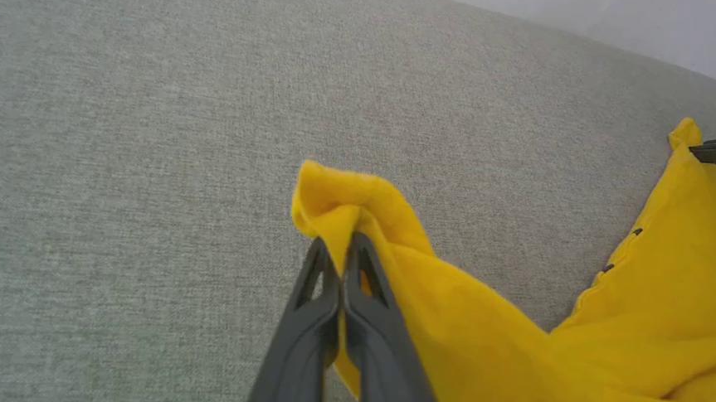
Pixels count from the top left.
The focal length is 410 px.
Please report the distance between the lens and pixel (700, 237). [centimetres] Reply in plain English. Along the camera's viewing axis, pixel (700, 237) is 24.4 centimetres out.
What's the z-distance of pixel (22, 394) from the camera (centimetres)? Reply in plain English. Pixel (22, 394) sits 12.2 centimetres from the camera.
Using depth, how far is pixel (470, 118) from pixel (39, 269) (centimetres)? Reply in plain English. The straight-line distance between pixel (470, 118) and pixel (39, 269) is 22.2 centimetres.
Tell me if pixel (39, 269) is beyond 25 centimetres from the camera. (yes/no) no
